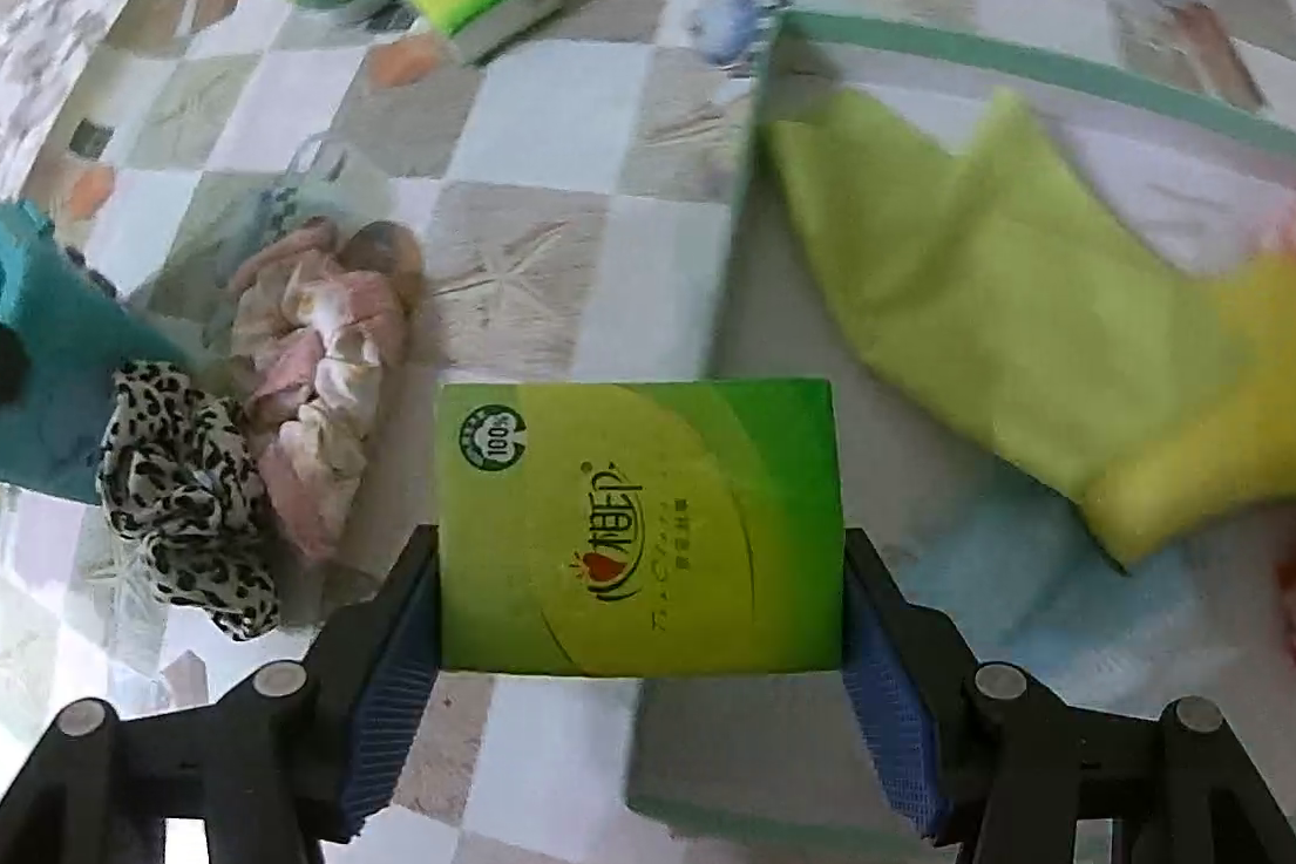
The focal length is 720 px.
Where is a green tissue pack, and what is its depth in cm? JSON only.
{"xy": [639, 525], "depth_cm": 10.5}
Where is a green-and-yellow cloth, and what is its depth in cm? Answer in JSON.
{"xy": [1030, 273], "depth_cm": 16.9}
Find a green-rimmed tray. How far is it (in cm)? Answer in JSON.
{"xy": [1077, 74], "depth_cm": 19.2}
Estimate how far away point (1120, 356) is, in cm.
14.1
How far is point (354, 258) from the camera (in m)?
0.236
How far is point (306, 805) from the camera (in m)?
0.062
